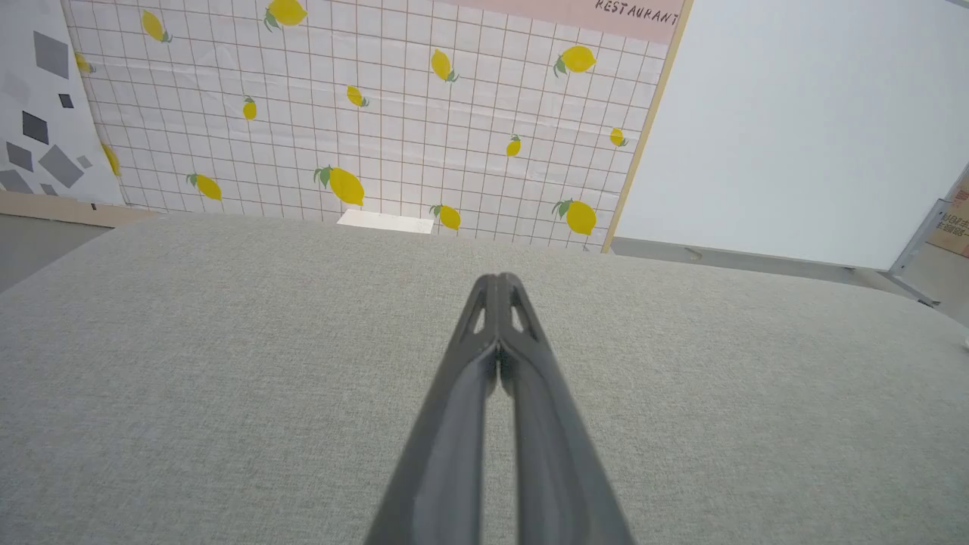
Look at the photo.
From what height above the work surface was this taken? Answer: 199 mm
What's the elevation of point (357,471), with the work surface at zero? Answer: 0 mm
